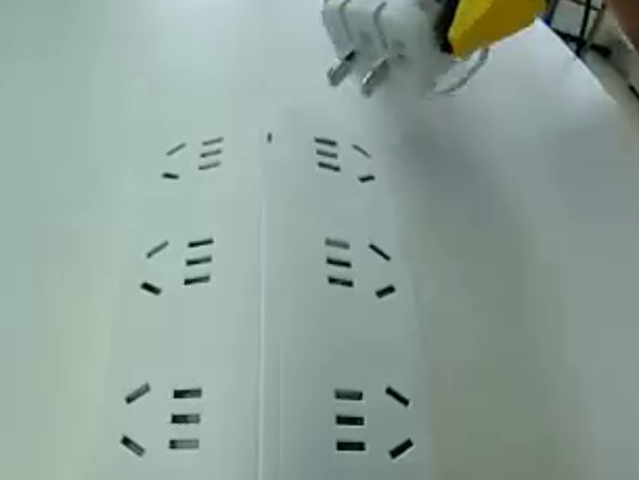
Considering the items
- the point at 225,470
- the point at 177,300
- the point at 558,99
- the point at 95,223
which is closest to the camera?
the point at 225,470

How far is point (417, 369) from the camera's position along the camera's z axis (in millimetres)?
114

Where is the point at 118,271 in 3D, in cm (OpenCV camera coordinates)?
(-7.5, 1.0, 15.4)

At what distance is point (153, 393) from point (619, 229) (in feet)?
0.78

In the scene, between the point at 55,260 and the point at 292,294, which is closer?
the point at 292,294

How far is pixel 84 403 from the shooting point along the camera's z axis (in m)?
0.12

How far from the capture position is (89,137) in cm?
19.8

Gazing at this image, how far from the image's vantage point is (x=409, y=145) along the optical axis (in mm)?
213

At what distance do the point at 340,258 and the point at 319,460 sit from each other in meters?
0.06

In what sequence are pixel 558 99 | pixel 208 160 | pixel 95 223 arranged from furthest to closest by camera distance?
pixel 558 99, pixel 95 223, pixel 208 160

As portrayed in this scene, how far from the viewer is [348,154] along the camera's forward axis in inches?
6.14

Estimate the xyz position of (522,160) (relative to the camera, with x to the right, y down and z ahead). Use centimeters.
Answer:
(11.1, -4.6, 22.2)

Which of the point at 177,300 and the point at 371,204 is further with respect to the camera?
the point at 371,204

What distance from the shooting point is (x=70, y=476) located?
4.23 inches

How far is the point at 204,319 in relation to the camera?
0.11 meters

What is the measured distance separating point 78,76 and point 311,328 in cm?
22.7

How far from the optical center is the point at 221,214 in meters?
0.13

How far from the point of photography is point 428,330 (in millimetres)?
154

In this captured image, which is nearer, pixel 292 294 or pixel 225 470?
pixel 225 470

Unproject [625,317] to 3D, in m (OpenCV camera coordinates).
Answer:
(0.147, 0.028, 0.171)

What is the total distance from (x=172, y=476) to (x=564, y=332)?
0.516 ft

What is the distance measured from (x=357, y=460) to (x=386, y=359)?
2.9 centimetres

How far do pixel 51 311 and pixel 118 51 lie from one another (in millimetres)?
191
